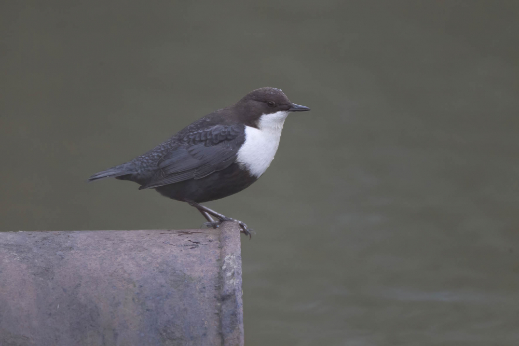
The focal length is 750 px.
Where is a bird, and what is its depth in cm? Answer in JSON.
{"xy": [214, 154], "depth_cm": 55.3}
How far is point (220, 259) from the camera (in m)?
0.476
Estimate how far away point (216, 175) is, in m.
0.556
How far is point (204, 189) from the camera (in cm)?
55.4
